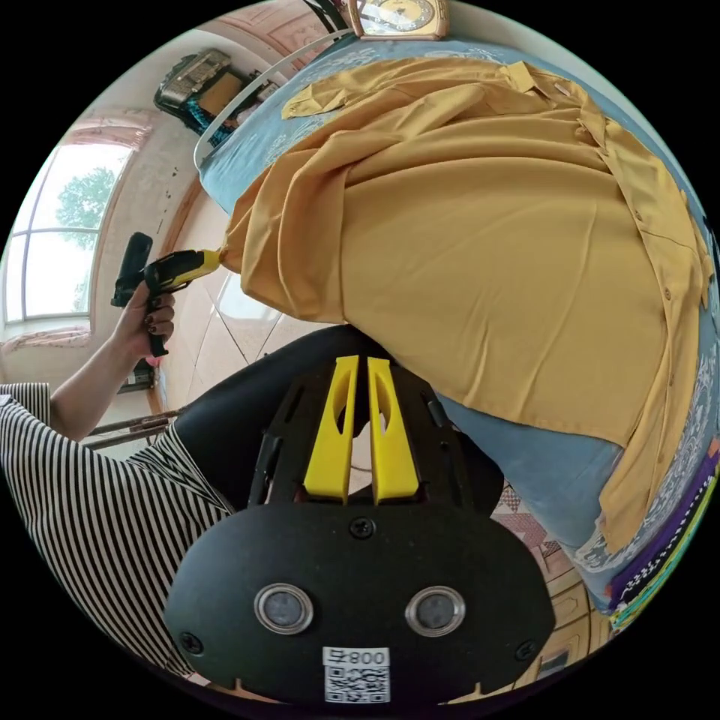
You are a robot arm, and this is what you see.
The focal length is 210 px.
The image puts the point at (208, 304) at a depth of 1.56 m.
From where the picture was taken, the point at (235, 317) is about 1.37 m away.
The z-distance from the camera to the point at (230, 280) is 1.40 m.
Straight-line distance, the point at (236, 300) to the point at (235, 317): 0.13 m.
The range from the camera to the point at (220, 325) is 1.48 m.
